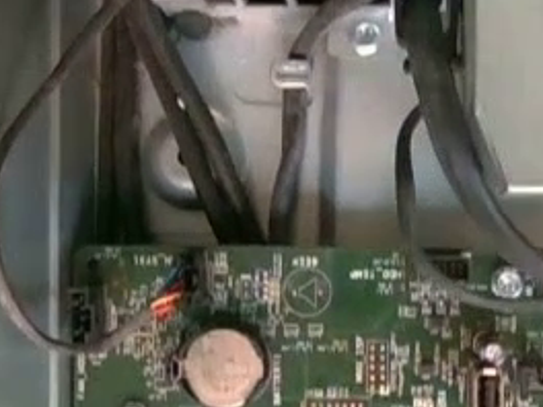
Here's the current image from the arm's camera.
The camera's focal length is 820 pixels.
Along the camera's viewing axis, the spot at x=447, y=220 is 22cm out.
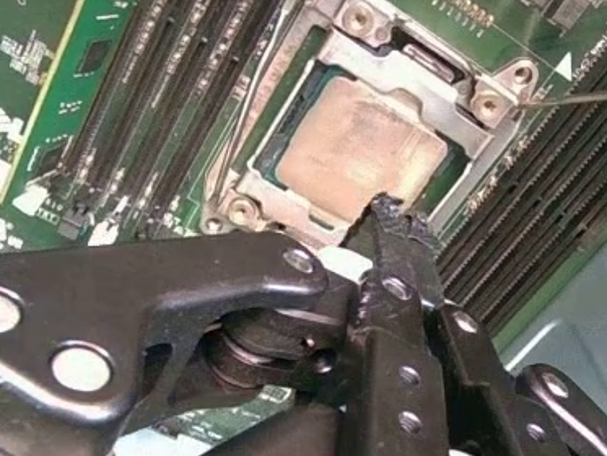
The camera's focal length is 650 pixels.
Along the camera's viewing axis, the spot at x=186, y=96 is 20cm out.
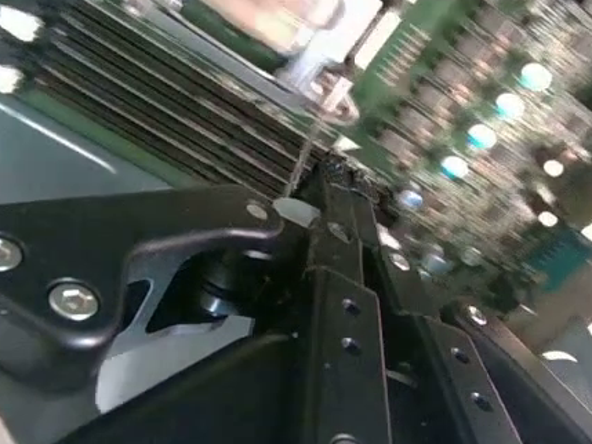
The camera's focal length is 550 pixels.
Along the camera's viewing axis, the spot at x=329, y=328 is 8cm out.
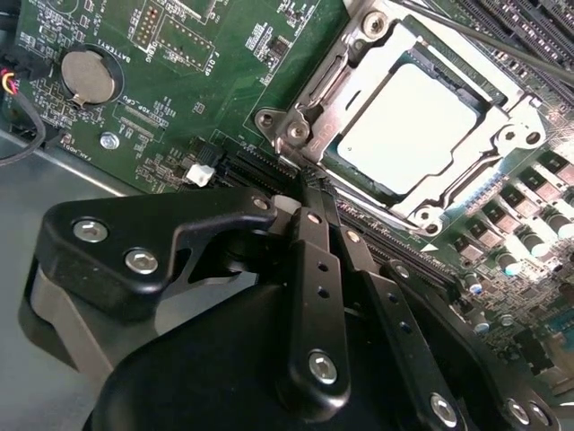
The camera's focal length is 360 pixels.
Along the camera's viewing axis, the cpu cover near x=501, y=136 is 14cm out.
